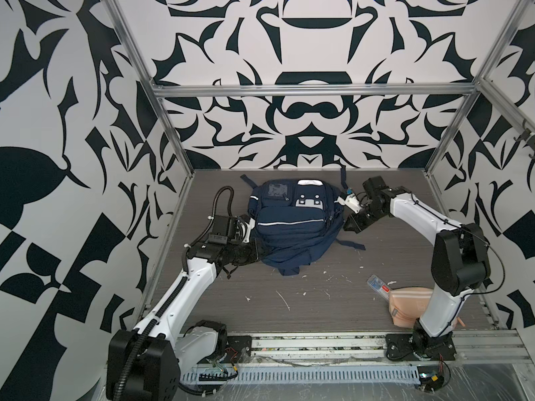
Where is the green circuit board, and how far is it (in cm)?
(431, 378), 71.6 cm
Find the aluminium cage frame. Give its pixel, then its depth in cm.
(476, 89), 93.5 cm
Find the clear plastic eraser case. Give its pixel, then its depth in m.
(372, 282), 0.875 m
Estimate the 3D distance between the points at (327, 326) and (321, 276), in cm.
16.2
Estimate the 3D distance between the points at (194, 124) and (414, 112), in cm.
93.6
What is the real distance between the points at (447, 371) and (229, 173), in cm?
112.4
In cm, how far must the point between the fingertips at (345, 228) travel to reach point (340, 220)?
4.2
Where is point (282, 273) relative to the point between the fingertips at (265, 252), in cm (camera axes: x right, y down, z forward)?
5.4, 7.1, 0.1
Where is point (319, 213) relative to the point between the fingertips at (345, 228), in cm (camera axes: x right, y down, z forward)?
-9.3, -5.3, 3.1
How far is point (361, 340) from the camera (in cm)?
78.2
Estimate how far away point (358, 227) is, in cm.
81.4
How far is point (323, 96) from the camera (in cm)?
99.4
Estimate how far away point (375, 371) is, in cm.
72.2
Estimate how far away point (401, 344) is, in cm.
75.8
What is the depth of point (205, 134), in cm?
113.4
